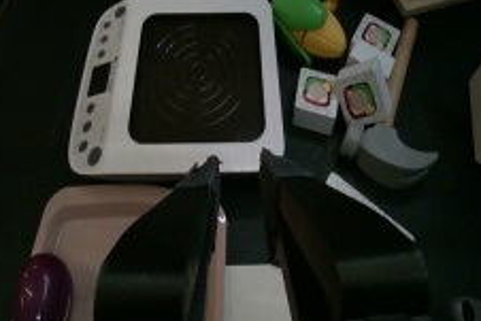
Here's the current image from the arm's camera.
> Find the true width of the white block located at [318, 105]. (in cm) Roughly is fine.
Around 4 centimeters across.
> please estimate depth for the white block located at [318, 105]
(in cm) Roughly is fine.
About 30 centimeters from the camera.
